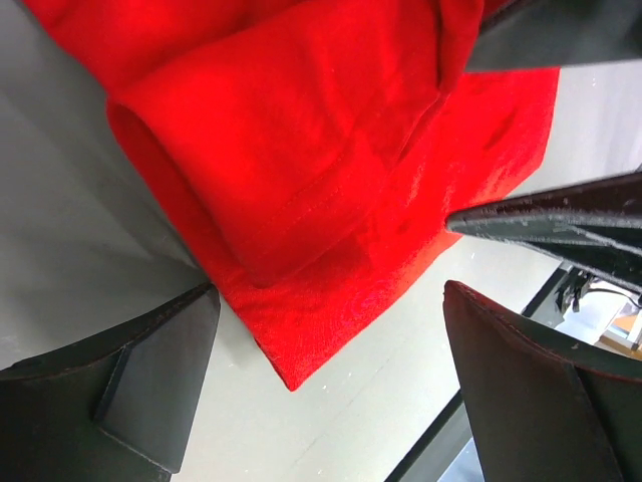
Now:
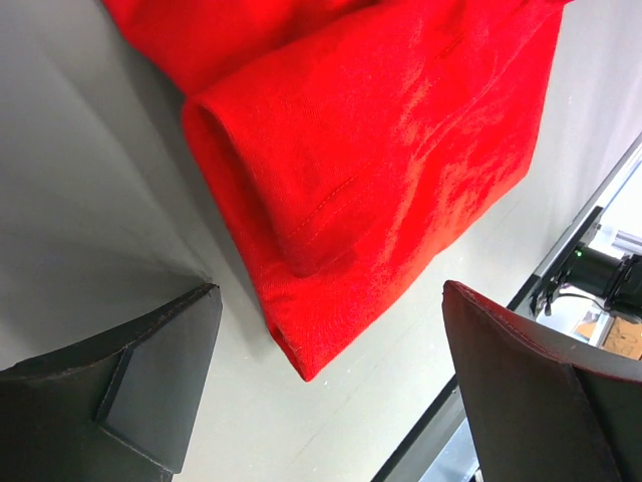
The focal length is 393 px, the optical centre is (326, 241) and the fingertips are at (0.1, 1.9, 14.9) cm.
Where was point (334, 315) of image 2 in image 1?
[318, 321]
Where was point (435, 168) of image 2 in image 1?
[434, 163]
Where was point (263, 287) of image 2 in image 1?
[229, 295]
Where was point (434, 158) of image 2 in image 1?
[431, 153]
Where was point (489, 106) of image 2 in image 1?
[490, 95]
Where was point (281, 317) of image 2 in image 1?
[254, 326]
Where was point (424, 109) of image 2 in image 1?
[403, 105]
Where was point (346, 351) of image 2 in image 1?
[339, 357]
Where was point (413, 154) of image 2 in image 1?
[394, 152]
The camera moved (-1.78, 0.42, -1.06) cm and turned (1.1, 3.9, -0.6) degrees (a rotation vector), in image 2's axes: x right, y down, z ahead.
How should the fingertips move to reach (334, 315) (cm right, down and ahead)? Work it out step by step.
Match in image 1: (318, 321)
Lens distortion: small
Corrected for the turn = (318, 321) rotated by (-1.1, -3.9, 0.6) degrees = (290, 329)
Shift in x = 290 - 334 = -44 px
Pixels from centre = 290 - 326 = -36 px
Depth = (focal length * move right - pixels from centre * move ahead) / shift = (393 * (-1.78) - (-36) * (-1.06)) / (-44) = (-699.54 - 38.16) / (-44) = -737.7 / (-44) = 16.8 cm
Right of the camera = (x - centre x) * depth / focal length = (334 - 326) * 16.8 / 393 = 0.3 cm
Down from the camera = (y - centre y) * depth / focal length = (315 - 241) * 16.8 / 393 = 3.2 cm
From the fingertips = (right, down, depth) - fingertips = (0.3, 3.2, 16.8) - (0.1, 1.9, 14.9) = (0.2, 1.3, 1.9) cm
Would closing now pinch that exact spot? no
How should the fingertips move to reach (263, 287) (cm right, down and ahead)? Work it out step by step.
Match in image 1: (229, 295)
Lens distortion: small
Corrected for the turn = (229, 295) rotated by (-1.1, -3.9, 0.6) degrees = (199, 303)
Shift in x = 199 - 263 = -64 px
Pixels from centre = 199 - 326 = -127 px
Depth = (focal length * move right - pixels from centre * move ahead) / shift = (393 * (-1.78) - (-127) * (-1.06)) / (-64) = (-699.54 - 134.62) / (-64) = -834.16 / (-64) = 13.0 cm
Right of the camera = (x - centre x) * depth / focal length = (263 - 326) * 13.0 / 393 = -2.1 cm
Down from the camera = (y - centre y) * depth / focal length = (287 - 241) * 13.0 / 393 = 1.5 cm
From the fingertips = (right, down, depth) - fingertips = (-2.1, 1.5, 13.0) - (0.1, 1.9, 14.9) = (-2.2, -0.4, -1.9) cm
Would closing now pinch that exact spot? maybe
